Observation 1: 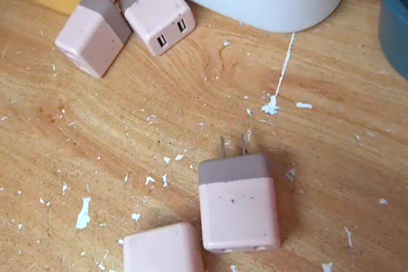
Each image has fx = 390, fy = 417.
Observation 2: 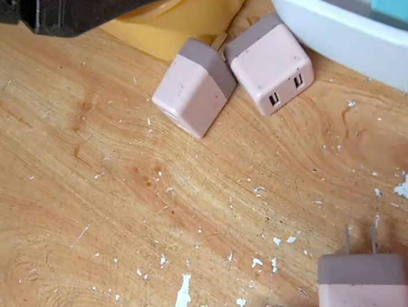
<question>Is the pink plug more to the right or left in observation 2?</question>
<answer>right</answer>
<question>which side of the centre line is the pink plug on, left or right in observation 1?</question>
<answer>left</answer>
